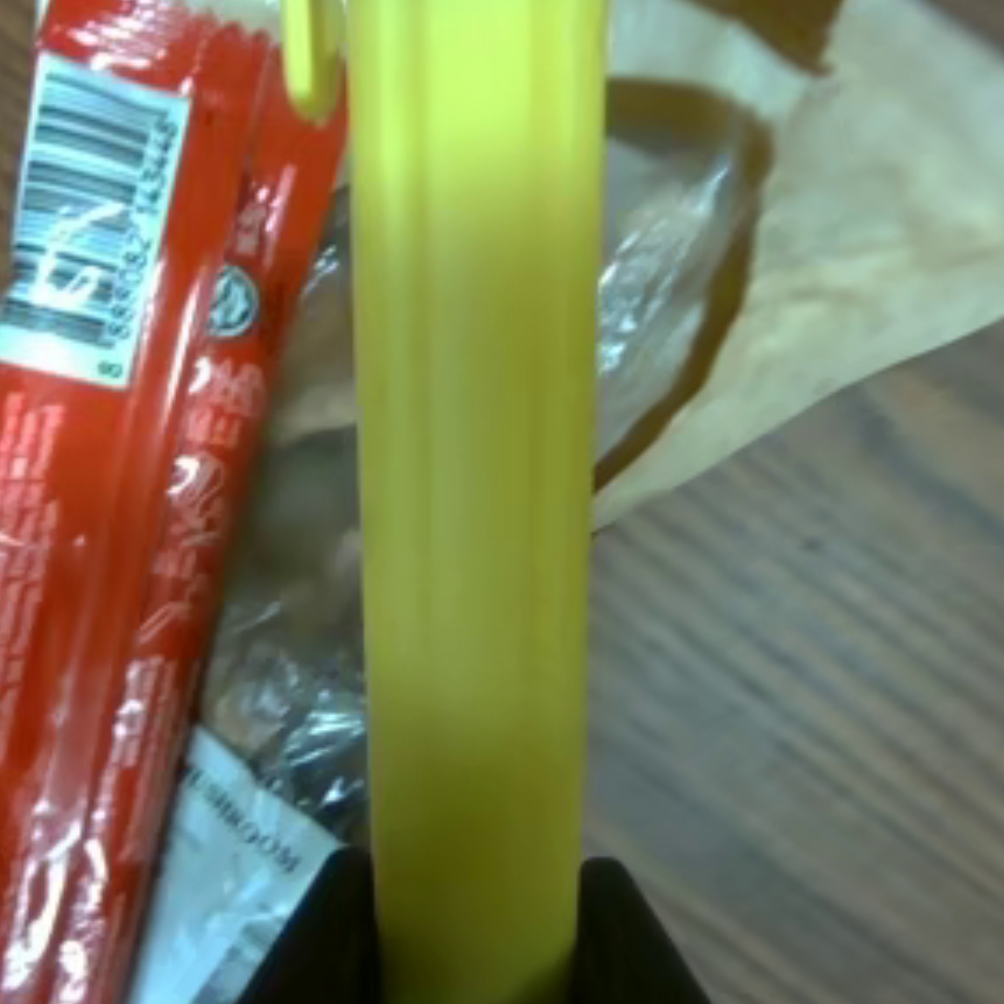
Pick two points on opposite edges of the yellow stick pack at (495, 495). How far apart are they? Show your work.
True span ≈ 1.4 cm
Endpoints: (362, 495), (589, 495)
Span in the image = 589 - 362 = 227 px
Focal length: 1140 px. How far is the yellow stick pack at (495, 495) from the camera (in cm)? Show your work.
Distance from the camera = focal length · true span / span in the image = 1140 · 1.4 / 227 = 7.0 cm
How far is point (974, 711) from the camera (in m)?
0.166
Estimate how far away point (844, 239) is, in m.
0.154
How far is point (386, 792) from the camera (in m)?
0.074
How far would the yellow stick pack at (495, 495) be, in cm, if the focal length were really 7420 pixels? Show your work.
Distance from the camera = focal length · true span / span in the image = 7420 · 1.4 / 227 = 45.8 cm
